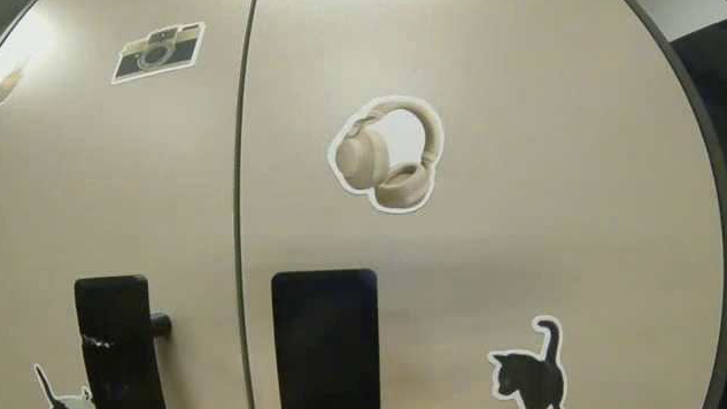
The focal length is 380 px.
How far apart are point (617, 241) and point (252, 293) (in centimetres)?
16.5

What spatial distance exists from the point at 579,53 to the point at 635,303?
15.3 cm

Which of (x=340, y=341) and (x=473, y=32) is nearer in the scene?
(x=340, y=341)

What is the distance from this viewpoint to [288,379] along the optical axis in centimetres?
9.6

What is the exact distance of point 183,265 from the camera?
138 mm

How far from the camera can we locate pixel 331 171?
148 millimetres

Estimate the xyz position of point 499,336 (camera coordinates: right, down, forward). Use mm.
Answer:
(56, 58, 134)

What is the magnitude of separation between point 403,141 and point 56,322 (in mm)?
189

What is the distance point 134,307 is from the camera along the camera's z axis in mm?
94

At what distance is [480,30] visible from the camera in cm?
16.7

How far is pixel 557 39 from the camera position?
169mm

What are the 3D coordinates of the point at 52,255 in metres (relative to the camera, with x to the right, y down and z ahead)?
(-0.153, 0.017, 0.133)

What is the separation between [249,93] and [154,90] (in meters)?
0.053

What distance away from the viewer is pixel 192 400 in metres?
0.124

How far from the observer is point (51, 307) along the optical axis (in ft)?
0.419

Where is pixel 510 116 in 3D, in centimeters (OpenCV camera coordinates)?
(6.6, -4.8, 15.5)

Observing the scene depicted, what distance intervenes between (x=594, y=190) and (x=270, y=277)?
150 millimetres

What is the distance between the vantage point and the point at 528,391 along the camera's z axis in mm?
129

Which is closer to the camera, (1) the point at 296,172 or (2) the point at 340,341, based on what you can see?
(2) the point at 340,341

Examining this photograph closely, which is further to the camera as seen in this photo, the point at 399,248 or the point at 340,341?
the point at 399,248

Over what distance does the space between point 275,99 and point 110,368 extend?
13.6 centimetres
